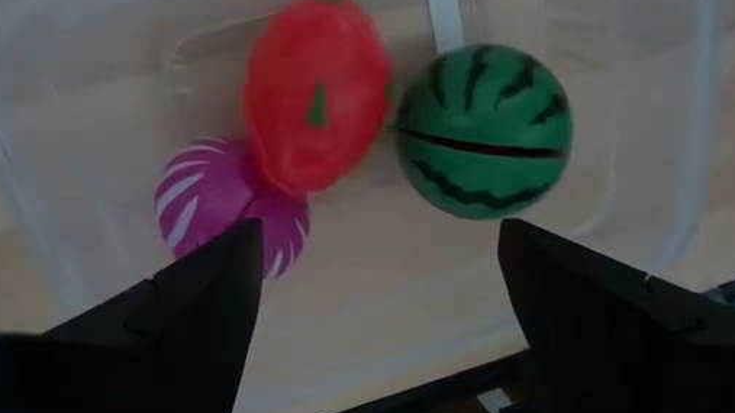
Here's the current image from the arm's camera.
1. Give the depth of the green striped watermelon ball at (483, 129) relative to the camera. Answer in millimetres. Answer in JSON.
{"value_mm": 145}
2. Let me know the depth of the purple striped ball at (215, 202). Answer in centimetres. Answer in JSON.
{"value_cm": 15}
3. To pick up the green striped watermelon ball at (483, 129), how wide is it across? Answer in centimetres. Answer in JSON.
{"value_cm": 6}
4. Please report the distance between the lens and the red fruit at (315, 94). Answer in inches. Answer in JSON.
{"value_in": 6}
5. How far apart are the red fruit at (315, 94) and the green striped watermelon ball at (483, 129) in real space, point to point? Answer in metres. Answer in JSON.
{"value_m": 0.05}
